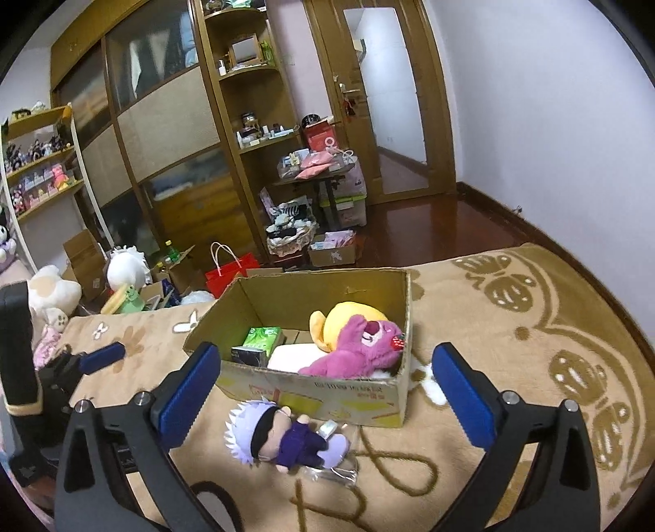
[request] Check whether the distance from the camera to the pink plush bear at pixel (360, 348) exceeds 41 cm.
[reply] no
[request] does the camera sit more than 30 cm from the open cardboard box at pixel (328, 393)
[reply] no
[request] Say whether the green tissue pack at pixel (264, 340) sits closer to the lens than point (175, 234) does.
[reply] yes
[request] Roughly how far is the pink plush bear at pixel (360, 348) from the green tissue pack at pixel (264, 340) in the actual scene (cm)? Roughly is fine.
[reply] roughly 16 cm
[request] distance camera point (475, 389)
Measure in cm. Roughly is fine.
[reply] roughly 7 cm
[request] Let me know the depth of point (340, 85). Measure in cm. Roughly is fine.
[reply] roughly 144 cm
